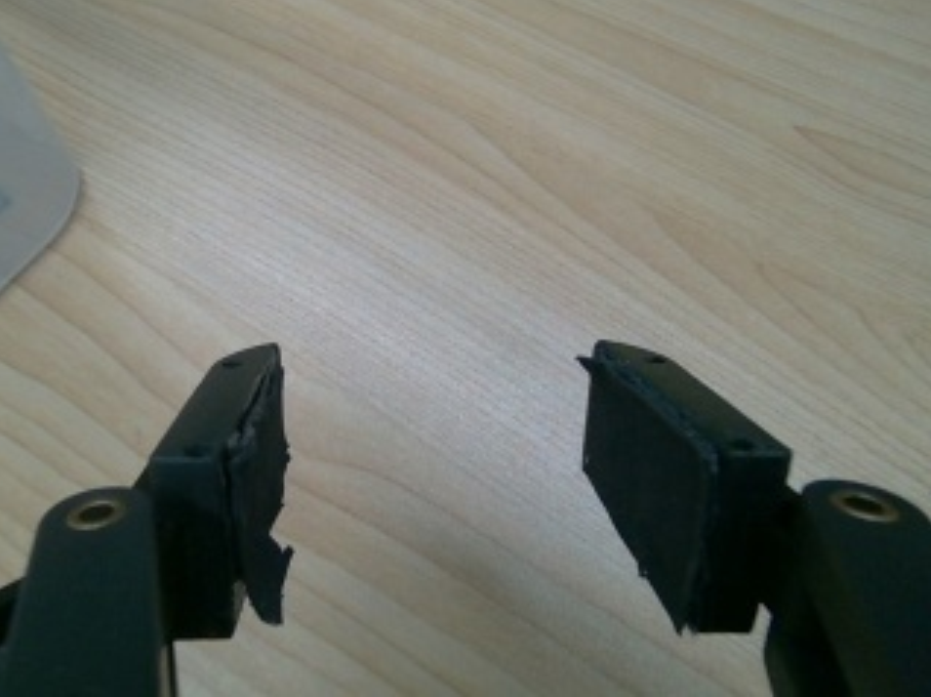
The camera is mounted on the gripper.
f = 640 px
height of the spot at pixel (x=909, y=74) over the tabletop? 0.0cm
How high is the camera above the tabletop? 15.1cm
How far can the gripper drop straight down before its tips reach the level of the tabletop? 4.6cm
